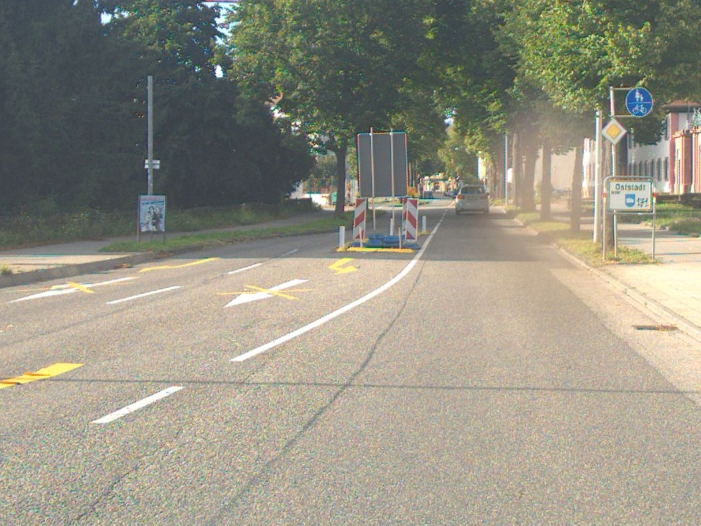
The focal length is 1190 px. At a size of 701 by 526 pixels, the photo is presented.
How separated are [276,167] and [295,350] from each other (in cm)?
5286

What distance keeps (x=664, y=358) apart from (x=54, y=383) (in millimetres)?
5665

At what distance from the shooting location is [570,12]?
82.0 ft

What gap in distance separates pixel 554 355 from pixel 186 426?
15.7ft

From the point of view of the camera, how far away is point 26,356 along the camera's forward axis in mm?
11070

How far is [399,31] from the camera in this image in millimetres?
48168

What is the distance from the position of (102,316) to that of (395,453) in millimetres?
7992

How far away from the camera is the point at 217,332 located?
13076 mm

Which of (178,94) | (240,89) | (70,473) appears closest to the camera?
(70,473)

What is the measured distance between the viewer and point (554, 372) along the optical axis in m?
10.5

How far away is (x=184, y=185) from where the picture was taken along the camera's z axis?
59210 millimetres

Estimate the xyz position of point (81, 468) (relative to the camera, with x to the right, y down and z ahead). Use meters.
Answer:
(-1.50, 1.08, 6.81)

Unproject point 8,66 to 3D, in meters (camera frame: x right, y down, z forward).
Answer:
(-9.87, -5.40, 34.73)

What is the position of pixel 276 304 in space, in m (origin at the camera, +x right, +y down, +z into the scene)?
(-1.00, 0.53, 16.26)

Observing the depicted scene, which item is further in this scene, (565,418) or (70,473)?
(565,418)

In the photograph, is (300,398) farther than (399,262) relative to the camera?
No

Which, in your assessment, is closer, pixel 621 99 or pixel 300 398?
pixel 300 398

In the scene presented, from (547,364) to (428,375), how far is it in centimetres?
139

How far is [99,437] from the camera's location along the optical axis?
302 inches

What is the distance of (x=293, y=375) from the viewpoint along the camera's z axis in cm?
1020

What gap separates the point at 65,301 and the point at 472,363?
7.33 meters

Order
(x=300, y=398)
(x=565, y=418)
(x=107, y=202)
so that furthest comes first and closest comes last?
(x=107, y=202)
(x=300, y=398)
(x=565, y=418)

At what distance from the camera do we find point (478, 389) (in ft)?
31.7
